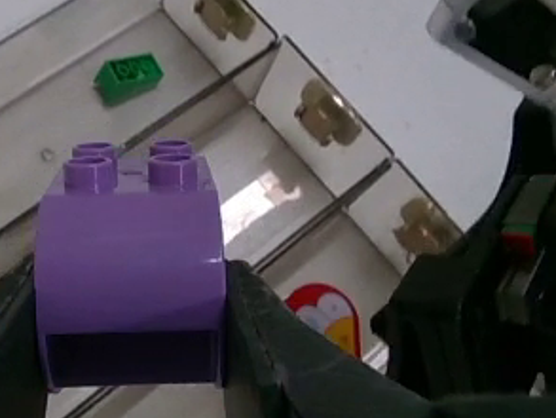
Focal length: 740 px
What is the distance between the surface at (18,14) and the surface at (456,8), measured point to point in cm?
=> 30.3 centimeters
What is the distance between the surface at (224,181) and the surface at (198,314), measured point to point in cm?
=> 28.1 centimeters
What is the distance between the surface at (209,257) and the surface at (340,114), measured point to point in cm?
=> 26.0 centimeters
